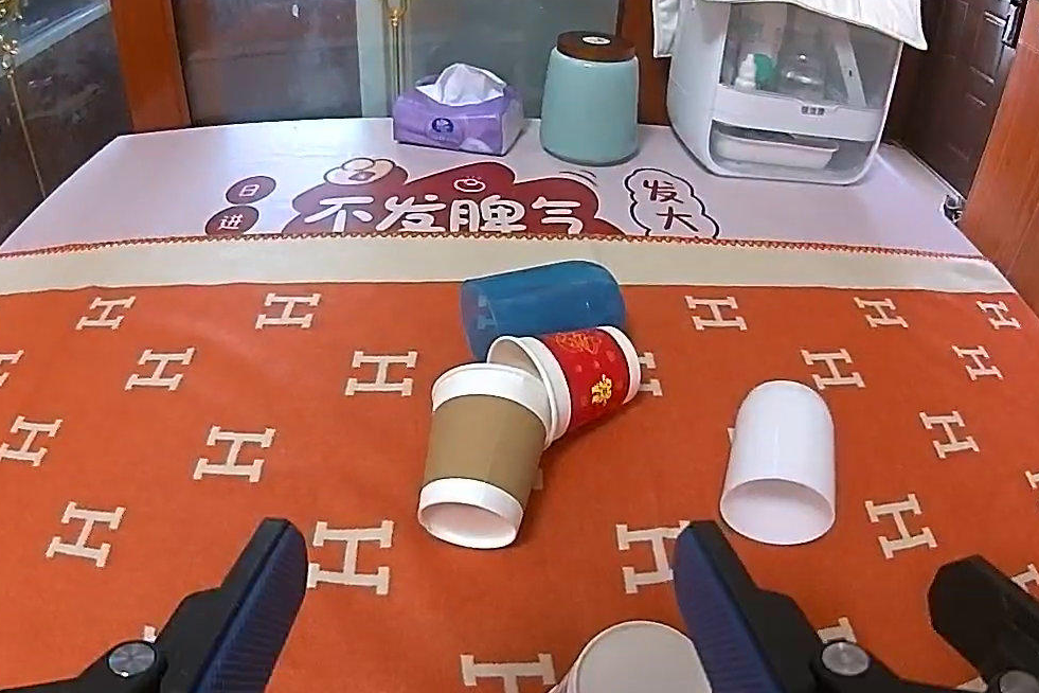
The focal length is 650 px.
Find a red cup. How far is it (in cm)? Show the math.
Location: (589, 370)
Opposite edges: (553, 334), (591, 422)
Apparent span = √((591 − 553)² + (422 − 334)²) = 96 px
Real span ≈ 5.8 cm
Distance = focal length × real span / apparent span = 650 × 5.8 / 96 = 39.3 cm
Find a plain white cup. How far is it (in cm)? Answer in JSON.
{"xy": [776, 495], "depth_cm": 33.4}
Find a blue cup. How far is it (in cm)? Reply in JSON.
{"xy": [571, 294], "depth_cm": 44.3}
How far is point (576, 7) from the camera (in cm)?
78.4
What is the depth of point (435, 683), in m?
0.293
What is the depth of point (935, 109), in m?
2.728
